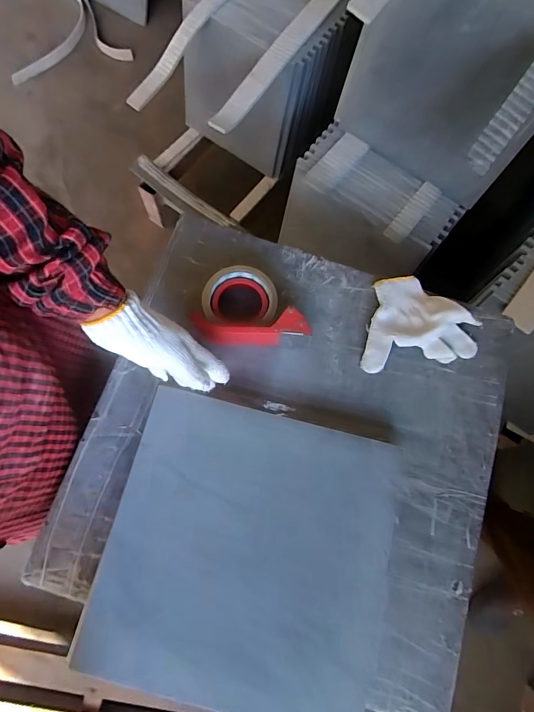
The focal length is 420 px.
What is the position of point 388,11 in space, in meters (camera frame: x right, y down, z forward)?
(0.171, -0.489, 0.589)

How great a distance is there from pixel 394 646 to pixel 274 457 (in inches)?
9.88

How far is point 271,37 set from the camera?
0.893 metres

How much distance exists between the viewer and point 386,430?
0.526 m

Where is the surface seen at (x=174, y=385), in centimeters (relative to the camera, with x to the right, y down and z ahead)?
(-11.4, 3.6, 51.2)

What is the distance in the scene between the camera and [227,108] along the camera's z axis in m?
0.840

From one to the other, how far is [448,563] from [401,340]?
0.902 ft

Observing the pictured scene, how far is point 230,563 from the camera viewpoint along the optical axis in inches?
18.05

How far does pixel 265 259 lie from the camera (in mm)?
593

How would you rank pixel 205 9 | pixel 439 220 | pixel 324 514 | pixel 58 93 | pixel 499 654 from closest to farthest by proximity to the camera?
1. pixel 324 514
2. pixel 439 220
3. pixel 205 9
4. pixel 499 654
5. pixel 58 93

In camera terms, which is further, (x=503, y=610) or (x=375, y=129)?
(x=503, y=610)

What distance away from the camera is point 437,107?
680mm

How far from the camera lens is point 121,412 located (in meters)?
0.518

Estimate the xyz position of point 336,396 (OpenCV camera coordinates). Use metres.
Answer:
(0.089, 0.052, 0.537)

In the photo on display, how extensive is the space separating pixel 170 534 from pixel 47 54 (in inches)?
67.65

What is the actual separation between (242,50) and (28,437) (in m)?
0.919

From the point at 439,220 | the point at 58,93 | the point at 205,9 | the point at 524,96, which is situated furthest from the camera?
the point at 58,93

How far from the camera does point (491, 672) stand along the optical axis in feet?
3.421

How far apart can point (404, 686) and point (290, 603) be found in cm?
16.0

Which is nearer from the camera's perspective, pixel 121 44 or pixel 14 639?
pixel 14 639

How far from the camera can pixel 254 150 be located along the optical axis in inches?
44.59

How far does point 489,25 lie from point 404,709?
0.840 metres
